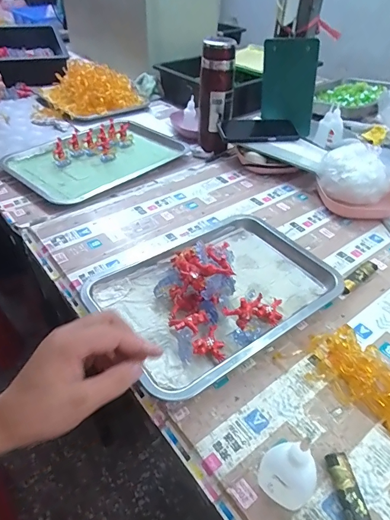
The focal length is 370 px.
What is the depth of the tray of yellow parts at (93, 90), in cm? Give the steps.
Edge pixels: (40, 97), (146, 101)
Actual size ≈ 29.9 cm
Size in pixels = sqrt((146 - 40)^2 + (101 - 97)^2) = 106 px
Distance = focal length * actual size / size in pixels = 370 * 29.9 / 106 = 104.4 cm
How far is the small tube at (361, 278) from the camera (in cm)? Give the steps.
Edge pixels: (342, 294), (377, 264)
Actual size ≈ 6.4 cm
Size in pixels = sqrt((377 - 342)^2 + (294 - 264)^2) = 46 px
Distance = focal length * actual size / size in pixels = 370 * 6.4 / 46 = 51.5 cm
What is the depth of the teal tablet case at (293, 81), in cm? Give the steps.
Edge pixels: (306, 38), (301, 137)
Actual size ≈ 20.5 cm
Size in pixels = sqrt((306 - 301)^2 + (137 - 38)^2) = 99 px
Distance = focal length * actual size / size in pixels = 370 * 20.5 / 99 = 76.6 cm
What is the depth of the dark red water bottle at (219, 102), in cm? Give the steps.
Edge pixels: (219, 37), (212, 152)
Actual size ≈ 24.9 cm
Size in pixels = sqrt((219 - 212)^2 + (152 - 37)^2) = 115 px
Distance = focal length * actual size / size in pixels = 370 * 24.9 / 115 = 80.1 cm
